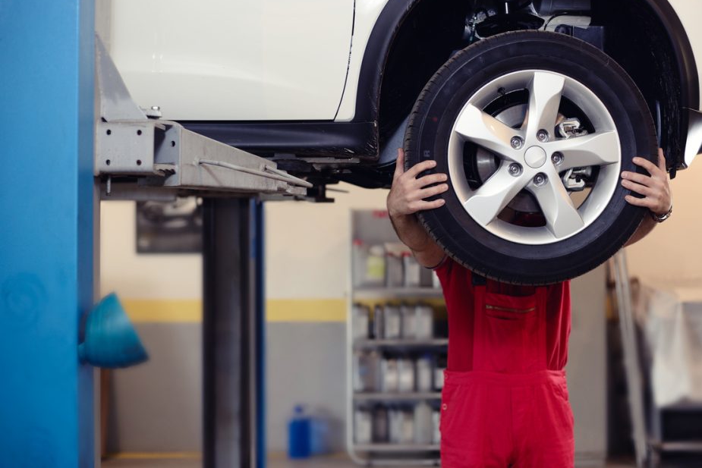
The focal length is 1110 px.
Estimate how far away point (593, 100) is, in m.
2.945
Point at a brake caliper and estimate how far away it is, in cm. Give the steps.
Pixel: (575, 173)
Edges: (569, 118), (578, 190)
Size in pixels = √((578 − 569)² + (190 − 118)²) = 73 px
Physical size ≈ 19.6 cm
Distance = focal length × physical size ÷ size in pixels = 1110 × 19.6 ÷ 73 = 298.0 cm
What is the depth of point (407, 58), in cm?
334.4
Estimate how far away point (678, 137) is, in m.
3.105
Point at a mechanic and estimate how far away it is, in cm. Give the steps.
Pixel: (505, 337)
Edges: (435, 162), (503, 466)
Size in pixels = √((503 − 435)² + (466 − 162)²) = 312 px
Physical size ≈ 92.9 cm
Distance = focal length × physical size ÷ size in pixels = 1110 × 92.9 ÷ 312 = 330.5 cm
